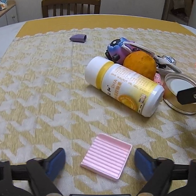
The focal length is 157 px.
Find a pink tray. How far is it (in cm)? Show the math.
Pixel: (107, 158)
Edge pixels: (89, 148), (125, 164)
Span in the image = √((125 - 89)² + (164 - 148)²) = 39 px
Physical span ≈ 4.3 cm
Depth = focal length × physical span / span in the image = 157 × 4.3 / 39 = 17.3 cm
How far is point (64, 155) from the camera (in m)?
0.137
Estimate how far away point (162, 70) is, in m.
0.257
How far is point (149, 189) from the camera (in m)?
0.066
